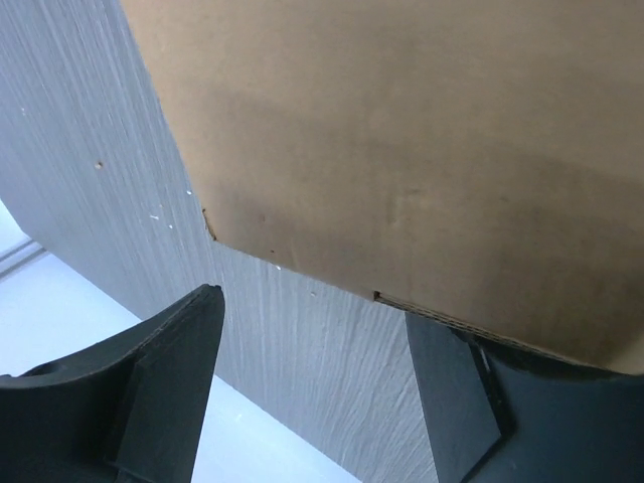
* **gripper tip distance to the brown cardboard express box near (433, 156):** 9.2cm.
